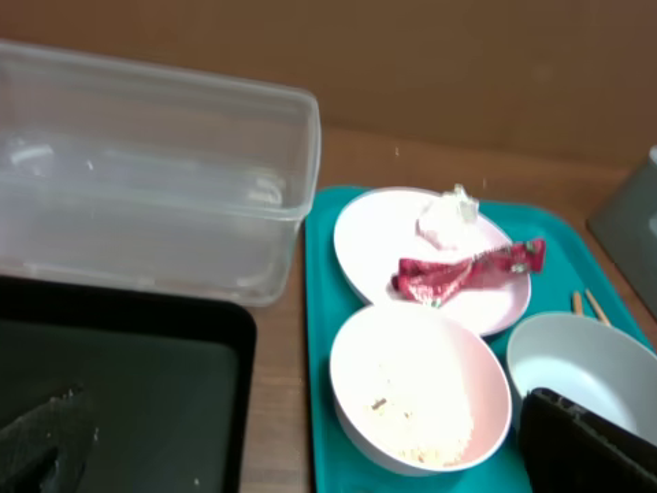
The 3D distance between the spot at pixel x=348, y=264 and the spot at pixel x=581, y=319 comes to 7.5in.
The camera depth at the spot at pixel x=389, y=243 is 17.4in.
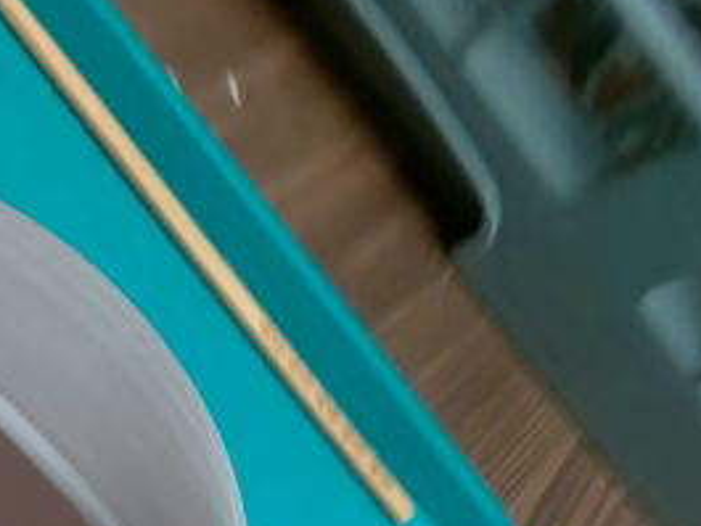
The 3D distance between the spot at pixel x=411, y=508 and the spot at pixel x=456, y=170 comes to 4.1in.
The camera depth at the spot at pixel x=175, y=350 is 9.3in.
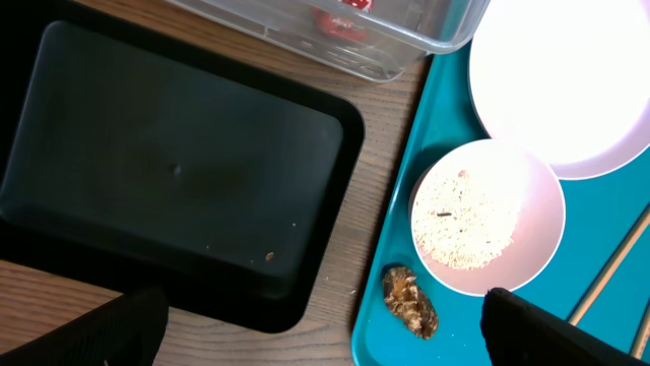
The 3D distance between the spot at pixel x=589, y=215 and the spot at pixel x=301, y=189 comes to 10.5in.
The camera depth at the spot at pixel x=362, y=135 is 9.7in.
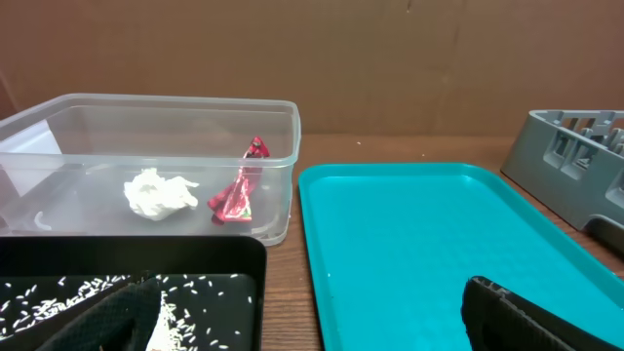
The 3D distance between the spot at pixel x=309, y=198 and the spot at pixel x=127, y=252 comes to 8.4in.
The camera depth at the spot at pixel x=264, y=266 is 10.8in.
